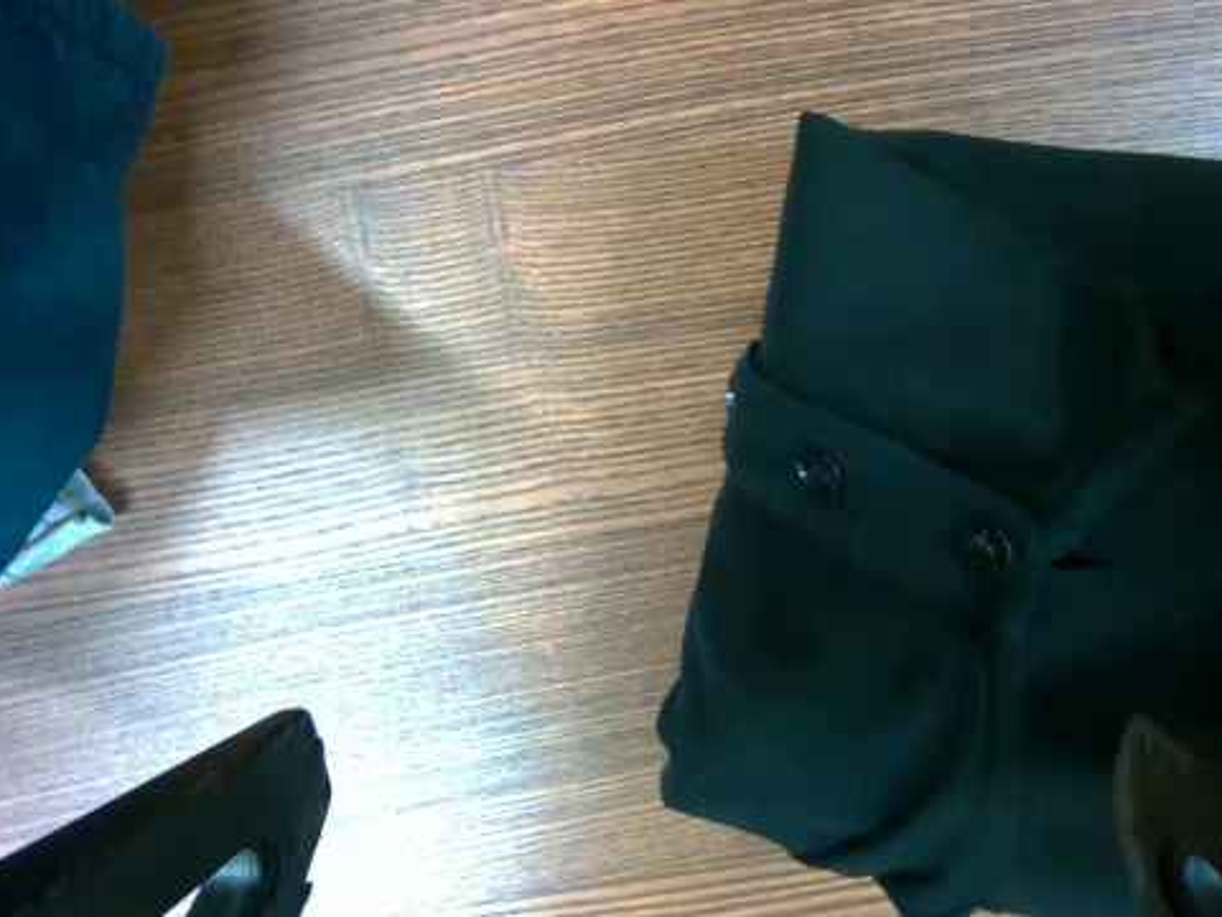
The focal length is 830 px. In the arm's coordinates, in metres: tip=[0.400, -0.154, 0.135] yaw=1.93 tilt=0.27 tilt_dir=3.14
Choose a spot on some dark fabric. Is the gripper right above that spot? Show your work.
Dark fabric: pixel (31, 67)
Spot straight below the gripper: (675, 475)
Gap right in the picture ≈ -0.123 m
Gap up in the picture ≈ 0.091 m
Picture right, in the arm's axes = (cos(yaw), sin(yaw)) = (cos(1.93), sin(1.93)) = (-0.352, 0.936)
Picture up, in the arm's axes = (-sin(yaw), cos(yaw)) = (-0.936, -0.352)
Move = gap right · picture right + gap up · picture up = -0.123 · (-0.352, 0.936) + 0.091 · (-0.936, -0.352) = (-0.042, -0.147) m
New position = tip + move = (0.400, -0.154) + (-0.042, -0.147) = (0.358, -0.301) m
Distance to move = √((-0.042)² + (-0.147)²) = 0.153 m
Lined up (within 0.02 m)? 0.153 ≥ 0.02, so no
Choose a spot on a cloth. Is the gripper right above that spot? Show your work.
Cloth: pixel (1118, 373)
Spot straight below the gripper: (675, 475)
Gap right in the picture ≈ 0.092 m
Gap up in the picture ≈ 0.036 m
Picture right, in the arm's axes = (cos(yaw), sin(yaw)) = (cos(1.93), sin(1.93)) = (-0.352, 0.936)
Picture up, in the arm's axes = (-sin(yaw), cos(yaw)) = (-0.936, -0.352)
Move = gap right · picture right + gap up · picture up = 0.092 · (-0.352, 0.936) + 0.036 · (-0.936, -0.352) = (-0.066, 0.073) m
New position = tip + move = (0.400, -0.154) + (-0.066, 0.073) = (0.334, -0.081) m
Distance to move = √((-0.066)² + 0.073²) = 0.098 m
Lined up (within 0.02 m)? 0.098 ≥ 0.02, so no
